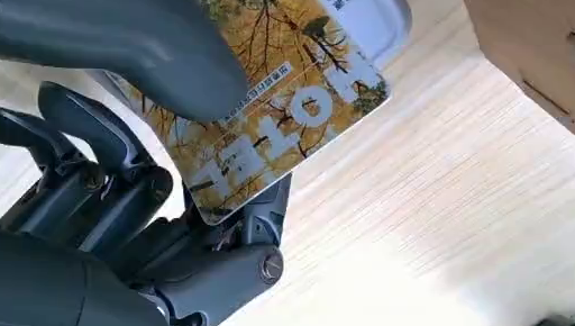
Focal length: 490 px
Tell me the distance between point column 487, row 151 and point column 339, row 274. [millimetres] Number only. 98
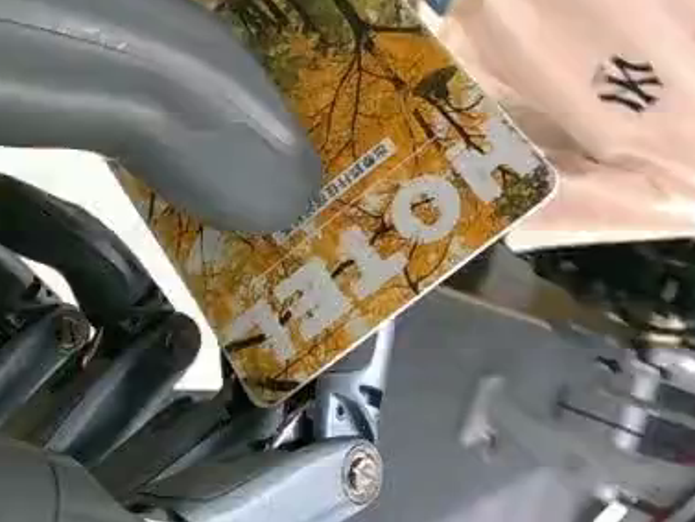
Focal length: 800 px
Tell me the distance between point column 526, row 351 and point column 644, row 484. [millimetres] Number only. 897
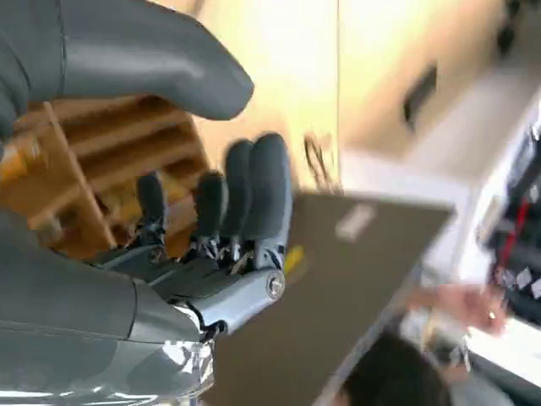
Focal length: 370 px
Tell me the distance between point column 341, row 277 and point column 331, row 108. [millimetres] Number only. 318
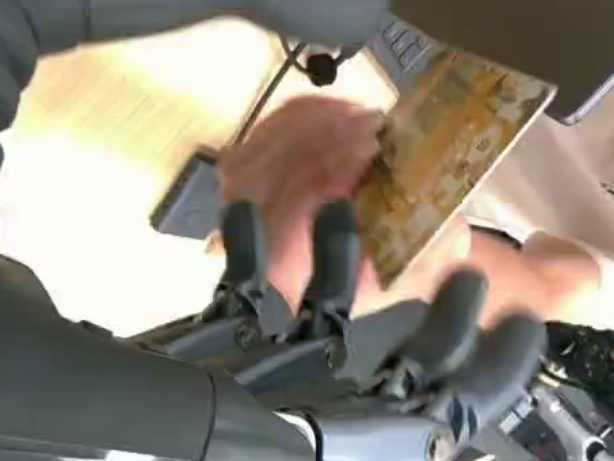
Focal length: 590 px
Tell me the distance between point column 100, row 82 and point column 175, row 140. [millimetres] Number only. 78
